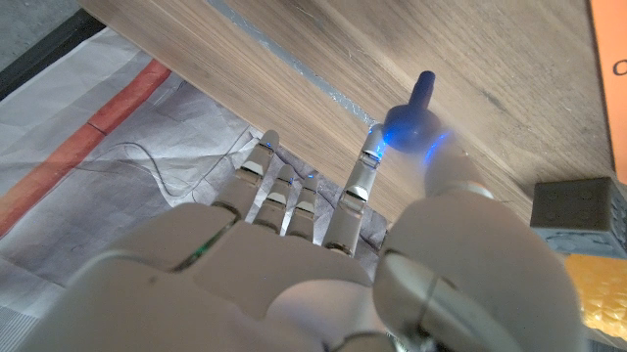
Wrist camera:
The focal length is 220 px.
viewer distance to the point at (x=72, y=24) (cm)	40.5
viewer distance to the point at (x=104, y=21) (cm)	40.5
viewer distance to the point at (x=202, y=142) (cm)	45.4
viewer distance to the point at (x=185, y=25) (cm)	30.7
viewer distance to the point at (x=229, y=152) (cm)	47.0
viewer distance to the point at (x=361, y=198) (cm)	13.5
